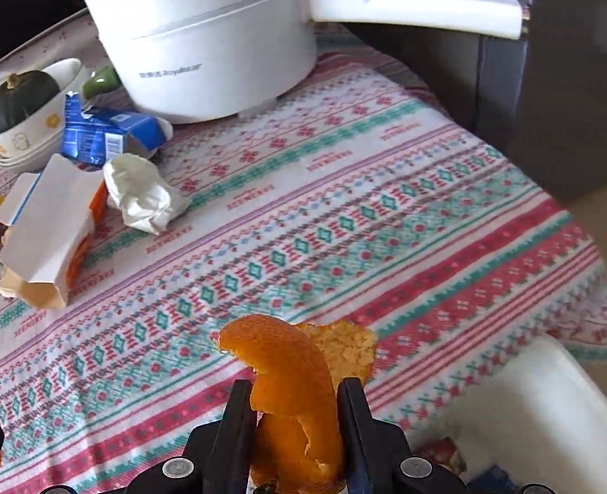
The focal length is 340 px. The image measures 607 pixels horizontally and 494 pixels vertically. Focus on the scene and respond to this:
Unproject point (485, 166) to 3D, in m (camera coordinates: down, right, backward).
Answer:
(-0.067, 0.146, -0.288)

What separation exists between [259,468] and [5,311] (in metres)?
0.323

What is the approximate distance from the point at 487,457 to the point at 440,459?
0.066 m

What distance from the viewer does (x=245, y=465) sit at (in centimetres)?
8.1

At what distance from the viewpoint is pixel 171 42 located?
0.960 ft

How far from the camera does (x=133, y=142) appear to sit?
327mm

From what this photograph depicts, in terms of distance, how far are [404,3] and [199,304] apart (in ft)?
1.014

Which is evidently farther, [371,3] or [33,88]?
[33,88]

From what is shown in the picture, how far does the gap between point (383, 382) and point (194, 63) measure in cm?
29.5

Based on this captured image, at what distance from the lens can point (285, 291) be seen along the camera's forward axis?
246 millimetres

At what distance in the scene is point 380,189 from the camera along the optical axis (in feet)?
0.935

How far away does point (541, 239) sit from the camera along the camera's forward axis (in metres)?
0.238

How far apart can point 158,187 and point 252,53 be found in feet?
0.494

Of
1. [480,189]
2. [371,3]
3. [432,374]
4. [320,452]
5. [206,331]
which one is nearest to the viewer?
[320,452]

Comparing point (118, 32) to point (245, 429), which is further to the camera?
point (118, 32)

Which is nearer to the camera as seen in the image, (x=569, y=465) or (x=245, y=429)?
(x=245, y=429)

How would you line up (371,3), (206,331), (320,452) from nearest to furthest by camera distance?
(320,452)
(206,331)
(371,3)

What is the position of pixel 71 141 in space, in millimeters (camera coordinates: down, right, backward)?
(-119, -249, -362)

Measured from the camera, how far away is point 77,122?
1.161 feet

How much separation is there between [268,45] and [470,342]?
29.7 centimetres

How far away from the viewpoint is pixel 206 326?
0.241 metres

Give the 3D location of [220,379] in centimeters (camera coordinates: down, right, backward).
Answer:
(7.7, -4.9, -21.8)

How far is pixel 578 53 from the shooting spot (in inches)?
13.46
